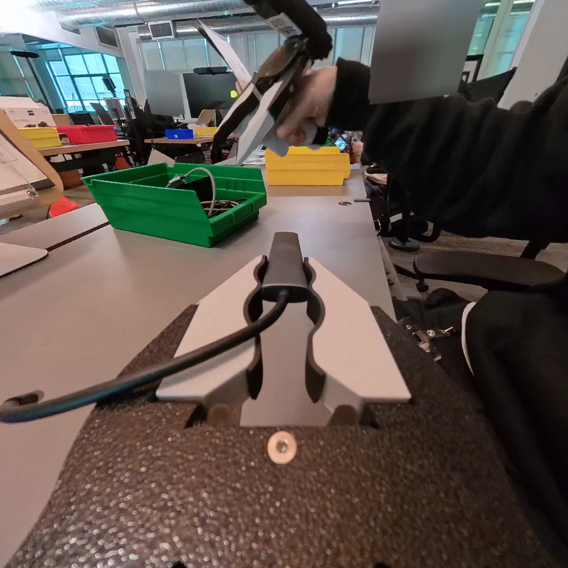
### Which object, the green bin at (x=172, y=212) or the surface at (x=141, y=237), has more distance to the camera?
It's the surface at (x=141, y=237).

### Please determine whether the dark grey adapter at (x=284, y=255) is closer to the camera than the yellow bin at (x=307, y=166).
yes

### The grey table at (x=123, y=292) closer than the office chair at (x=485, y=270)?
yes

